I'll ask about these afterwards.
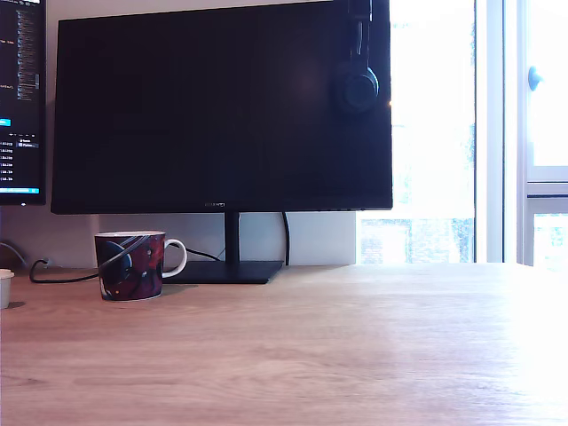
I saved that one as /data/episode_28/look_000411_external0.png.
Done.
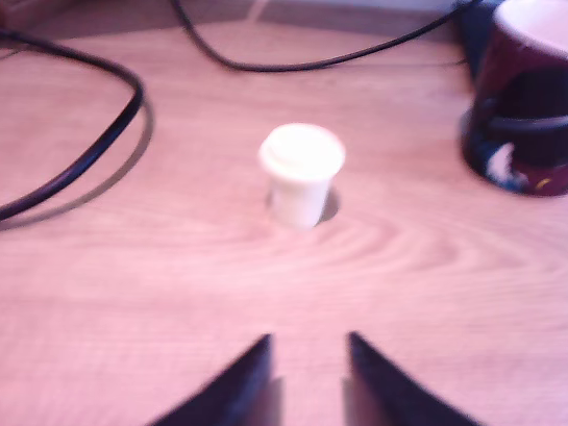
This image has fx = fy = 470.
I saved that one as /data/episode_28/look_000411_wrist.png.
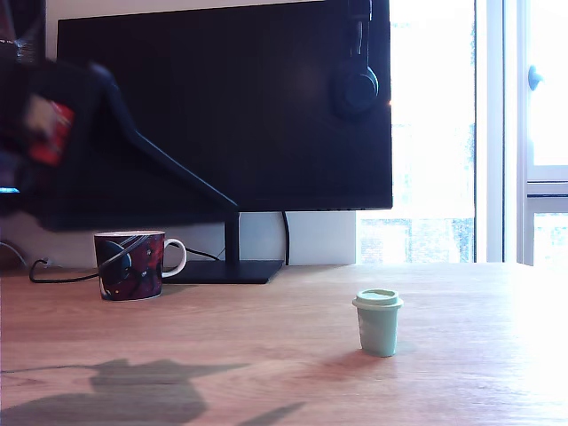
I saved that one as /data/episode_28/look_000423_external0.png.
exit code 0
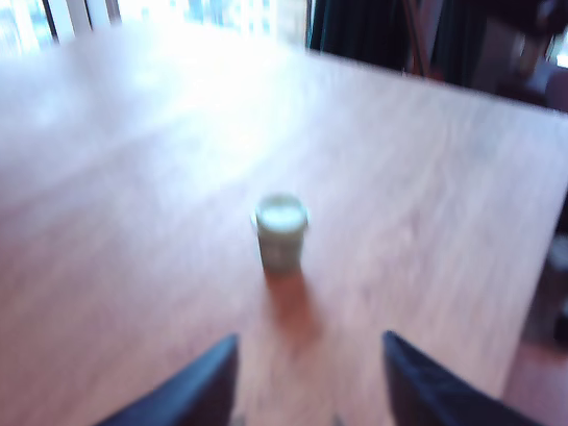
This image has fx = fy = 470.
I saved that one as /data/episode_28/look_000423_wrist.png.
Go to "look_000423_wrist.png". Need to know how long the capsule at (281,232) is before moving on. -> about 5.3 centimeters
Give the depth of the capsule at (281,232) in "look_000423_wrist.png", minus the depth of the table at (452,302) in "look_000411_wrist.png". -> 7.8 centimeters
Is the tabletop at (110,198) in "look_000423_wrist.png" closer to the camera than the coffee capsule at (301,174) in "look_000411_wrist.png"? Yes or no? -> no
